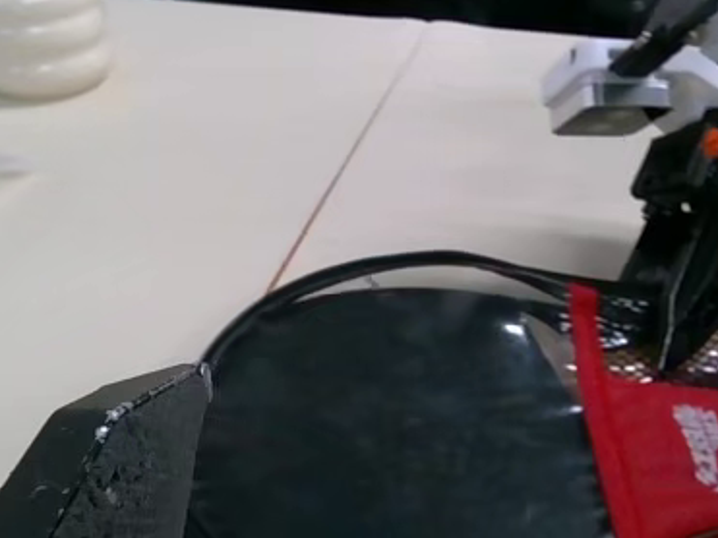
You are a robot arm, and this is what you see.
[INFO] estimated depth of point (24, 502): 6.5 centimetres
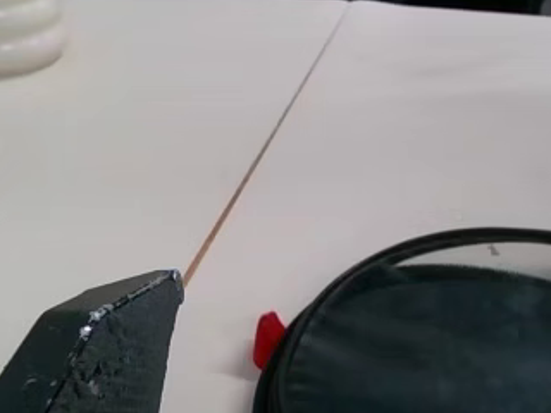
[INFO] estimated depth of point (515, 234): 34.7 centimetres
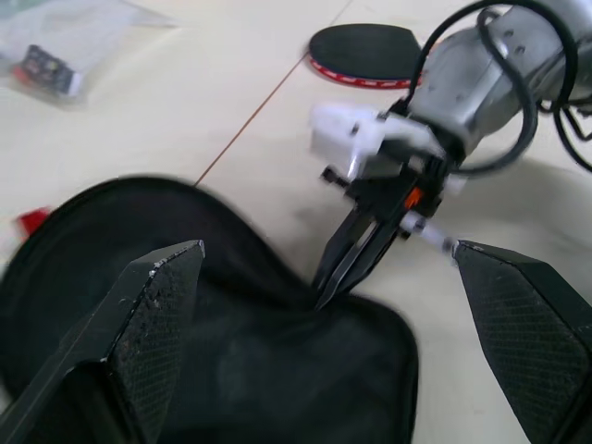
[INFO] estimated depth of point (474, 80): 20.9 centimetres
